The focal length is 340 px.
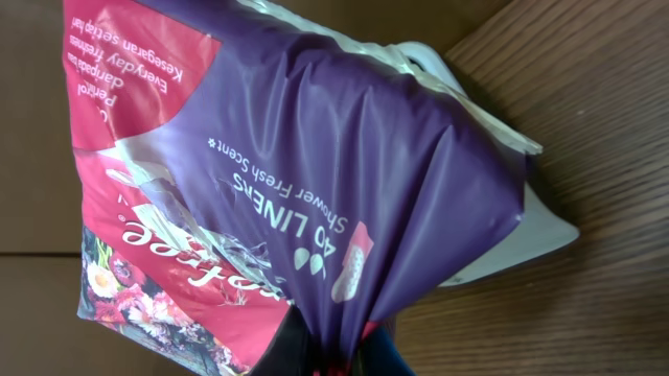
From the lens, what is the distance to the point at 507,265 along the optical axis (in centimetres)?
19.8

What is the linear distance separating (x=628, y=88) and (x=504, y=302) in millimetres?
131

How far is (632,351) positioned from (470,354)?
81 millimetres

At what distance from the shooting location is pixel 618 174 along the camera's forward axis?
0.167m

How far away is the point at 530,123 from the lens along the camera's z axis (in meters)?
0.203

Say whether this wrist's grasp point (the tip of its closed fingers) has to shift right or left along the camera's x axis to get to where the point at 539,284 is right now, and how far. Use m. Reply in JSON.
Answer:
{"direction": "right", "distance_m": 0.116}

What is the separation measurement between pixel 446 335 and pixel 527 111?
0.153 m

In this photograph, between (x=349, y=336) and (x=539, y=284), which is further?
(x=539, y=284)

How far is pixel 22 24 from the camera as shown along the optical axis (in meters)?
0.197

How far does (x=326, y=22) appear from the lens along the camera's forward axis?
0.226 metres

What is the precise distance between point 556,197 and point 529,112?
5.5 cm

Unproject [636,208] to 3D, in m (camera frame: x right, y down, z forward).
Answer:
(0.146, 0.010, 0.160)

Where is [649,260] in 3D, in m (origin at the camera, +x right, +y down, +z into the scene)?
(0.146, 0.034, 0.154)

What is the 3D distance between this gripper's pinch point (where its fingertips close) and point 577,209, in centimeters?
15.7

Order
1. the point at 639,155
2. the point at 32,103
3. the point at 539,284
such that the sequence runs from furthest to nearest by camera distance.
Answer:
the point at 32,103 → the point at 539,284 → the point at 639,155

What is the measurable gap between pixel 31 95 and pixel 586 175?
364 mm

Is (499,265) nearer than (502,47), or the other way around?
(499,265)

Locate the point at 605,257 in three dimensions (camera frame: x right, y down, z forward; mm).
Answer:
(136, 35, 166)

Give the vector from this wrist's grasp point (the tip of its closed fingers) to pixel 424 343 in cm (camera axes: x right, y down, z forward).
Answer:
(6.6, 7.5, 14.1)

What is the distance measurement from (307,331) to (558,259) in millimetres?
171

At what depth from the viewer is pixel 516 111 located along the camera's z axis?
0.689 feet

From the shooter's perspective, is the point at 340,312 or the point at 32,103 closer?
the point at 340,312

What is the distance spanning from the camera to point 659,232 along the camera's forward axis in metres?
0.153

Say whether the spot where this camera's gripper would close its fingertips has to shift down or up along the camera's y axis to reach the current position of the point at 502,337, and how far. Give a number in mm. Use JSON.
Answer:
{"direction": "down", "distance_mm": 54}

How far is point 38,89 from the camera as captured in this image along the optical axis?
23.9cm

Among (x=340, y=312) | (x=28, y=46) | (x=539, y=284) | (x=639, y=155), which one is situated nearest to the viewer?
(x=340, y=312)

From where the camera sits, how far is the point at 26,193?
1.165ft
